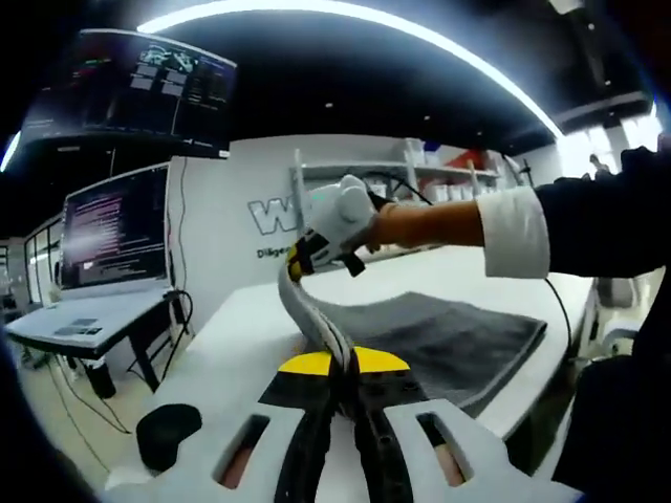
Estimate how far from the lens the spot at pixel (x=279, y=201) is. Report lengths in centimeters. The depth is 289.5 centimeters.
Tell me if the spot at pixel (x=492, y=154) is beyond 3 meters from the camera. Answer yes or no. Yes
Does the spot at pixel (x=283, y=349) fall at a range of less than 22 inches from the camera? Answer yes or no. Yes
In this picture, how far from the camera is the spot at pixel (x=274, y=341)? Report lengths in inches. Around 15.0 inches.
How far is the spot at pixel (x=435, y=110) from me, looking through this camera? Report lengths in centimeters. The depth is 288.6 centimeters.
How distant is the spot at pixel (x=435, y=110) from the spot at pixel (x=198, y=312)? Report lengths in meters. They're about 4.663 meters apart.
